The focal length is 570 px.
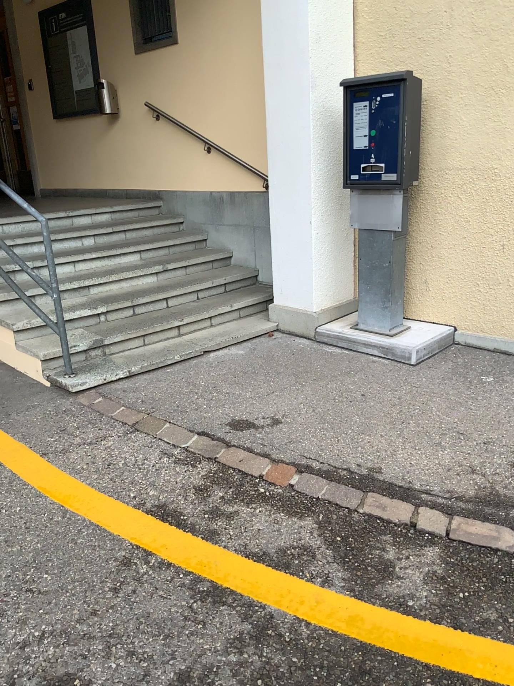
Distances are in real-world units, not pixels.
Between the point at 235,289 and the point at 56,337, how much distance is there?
1.59 metres

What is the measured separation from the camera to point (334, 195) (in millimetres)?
4297

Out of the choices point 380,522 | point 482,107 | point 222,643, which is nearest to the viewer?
point 222,643

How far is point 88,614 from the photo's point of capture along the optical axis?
193cm

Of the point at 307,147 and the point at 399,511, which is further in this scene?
the point at 307,147

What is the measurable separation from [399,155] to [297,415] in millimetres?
1729

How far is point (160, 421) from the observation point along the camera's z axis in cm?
320

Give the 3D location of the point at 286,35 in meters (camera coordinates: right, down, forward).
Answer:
(0.20, -2.01, 3.80)

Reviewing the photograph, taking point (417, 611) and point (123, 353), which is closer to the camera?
point (417, 611)

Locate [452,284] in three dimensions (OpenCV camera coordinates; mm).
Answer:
(1378, -360, 3984)

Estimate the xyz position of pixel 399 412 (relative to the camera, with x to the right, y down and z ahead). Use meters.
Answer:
(0.79, 0.43, 3.14)

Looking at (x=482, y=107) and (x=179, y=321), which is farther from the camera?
(x=179, y=321)

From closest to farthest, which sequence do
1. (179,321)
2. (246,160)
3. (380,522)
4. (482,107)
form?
(380,522), (482,107), (179,321), (246,160)

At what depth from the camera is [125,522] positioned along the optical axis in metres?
2.37

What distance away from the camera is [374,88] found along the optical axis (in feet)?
11.6

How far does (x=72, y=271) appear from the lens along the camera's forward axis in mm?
4617

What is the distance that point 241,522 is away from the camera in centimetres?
235

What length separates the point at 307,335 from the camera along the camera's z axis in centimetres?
427

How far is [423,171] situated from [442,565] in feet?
8.87

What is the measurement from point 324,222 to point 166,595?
2.96 metres

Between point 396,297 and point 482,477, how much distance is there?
5.50 feet

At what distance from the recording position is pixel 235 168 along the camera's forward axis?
4.98 m

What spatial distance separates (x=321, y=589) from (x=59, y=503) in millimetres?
1232
